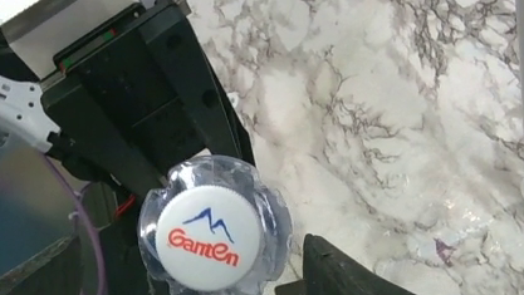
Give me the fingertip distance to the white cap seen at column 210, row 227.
Around 0.010 meters, I'd say.
